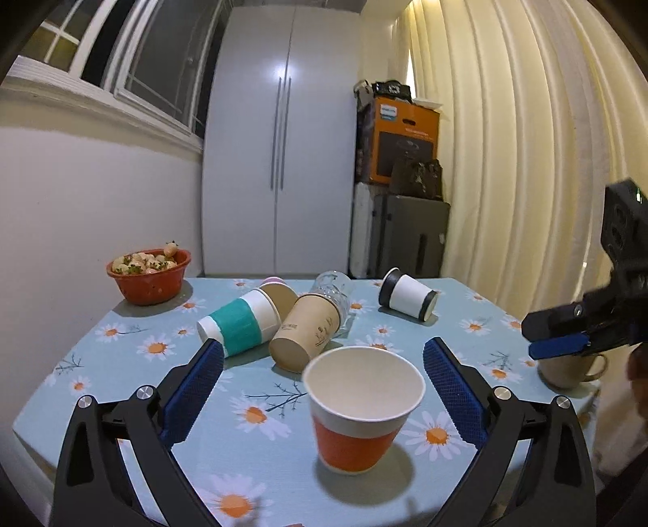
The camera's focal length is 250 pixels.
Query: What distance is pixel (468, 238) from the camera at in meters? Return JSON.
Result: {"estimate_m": 1.103}
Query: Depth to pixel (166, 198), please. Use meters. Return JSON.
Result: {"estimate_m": 1.017}
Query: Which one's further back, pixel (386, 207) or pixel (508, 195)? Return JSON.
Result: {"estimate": "pixel (386, 207)"}
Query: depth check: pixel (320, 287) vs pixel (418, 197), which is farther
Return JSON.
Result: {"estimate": "pixel (418, 197)"}
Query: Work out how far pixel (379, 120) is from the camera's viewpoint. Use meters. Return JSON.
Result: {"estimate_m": 1.216}
